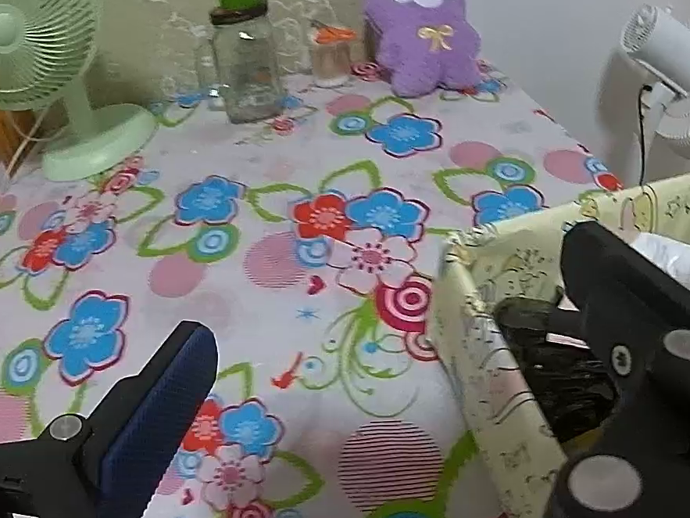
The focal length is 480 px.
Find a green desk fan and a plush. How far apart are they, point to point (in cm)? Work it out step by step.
Green desk fan: at (18, 34), depth: about 33.3 cm
Plush: at (424, 18), depth: about 57.8 cm
Gap in the image plane: about 40.5 cm
Depth gap = 57.8 - 33.3 = 24.5 cm
Total distance = sqrt(gap in the image plane^2 + depth gap^2) = sqrt(40.5^2 + 24.5^2) = 47.3 cm
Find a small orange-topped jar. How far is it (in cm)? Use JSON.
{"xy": [330, 57], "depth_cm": 61.3}
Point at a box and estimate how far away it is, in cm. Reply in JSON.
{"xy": [487, 393], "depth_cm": 19.2}
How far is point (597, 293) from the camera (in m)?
0.08
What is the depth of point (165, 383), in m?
0.09
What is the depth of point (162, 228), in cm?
40.5
